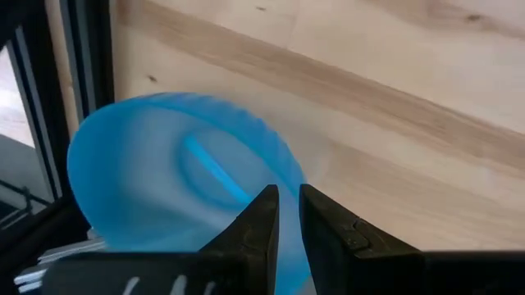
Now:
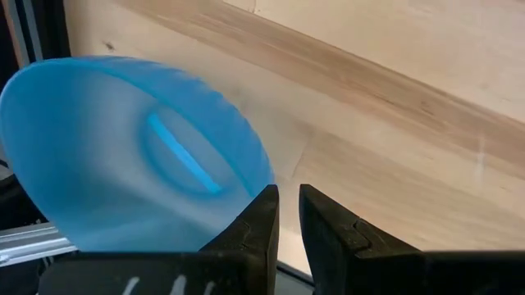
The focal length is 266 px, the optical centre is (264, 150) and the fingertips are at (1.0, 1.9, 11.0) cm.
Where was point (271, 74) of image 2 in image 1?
[303, 99]
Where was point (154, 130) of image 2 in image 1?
[190, 152]
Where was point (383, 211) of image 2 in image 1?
[400, 213]
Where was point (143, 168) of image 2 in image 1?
[179, 185]
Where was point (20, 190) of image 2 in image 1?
[74, 207]
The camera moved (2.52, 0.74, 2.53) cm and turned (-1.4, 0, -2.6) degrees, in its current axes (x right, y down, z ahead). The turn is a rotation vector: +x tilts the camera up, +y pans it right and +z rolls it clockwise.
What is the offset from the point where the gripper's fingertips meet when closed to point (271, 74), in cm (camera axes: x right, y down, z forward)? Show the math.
Same point in image 1: (303, 99)
Lens distortion: small
Without the rotation = (303, 99) rotated by (1.4, 0, 2.6) degrees = (306, 94)
Disparity in x = 306 - 271 = 35 px
Pixels from centre = 306 - 264 = 42 px
Depth = (focal length · move right - pixels from centre · move ahead) / disparity = (266 · 2.52 - 42 · 2.53) / 35 = (670.32 - 106.26) / 35 = 564.06 / 35 = 16.1 cm
Right of the camera = (x - centre x) · depth / focal length = (271 - 264) · 16.1 / 266 = 0.4 cm
Down from the camera = (y - centre y) · depth / focal length = (74 - 150) · 16.1 / 266 = -4.6 cm
Offset = (right, down, depth) - fingertips = (0.4, -4.6, 16.1) - (1.0, 1.9, 11.0) = (-0.6, -6.5, 5.1) cm
Between the fingers? no
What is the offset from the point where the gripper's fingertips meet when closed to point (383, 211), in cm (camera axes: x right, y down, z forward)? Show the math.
Same point in image 1: (400, 213)
Lens distortion: small, but the shift is too small to rely on once the turn is undone
Estimated depth ≈ 18.9 cm
Right of the camera = (x - centre x) · depth / focal length = (383 - 264) · 18.9 / 266 = 8.5 cm
Down from the camera = (y - centre y) · depth / focal length = (211 - 150) · 18.9 / 266 = 4.3 cm
Offset = (right, down, depth) - fingertips = (8.5, 4.3, 18.9) - (1.0, 1.9, 11.0) = (7.5, 2.4, 7.9) cm
Between the fingers? no
